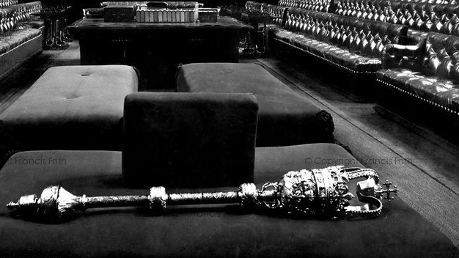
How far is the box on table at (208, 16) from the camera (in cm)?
750.0
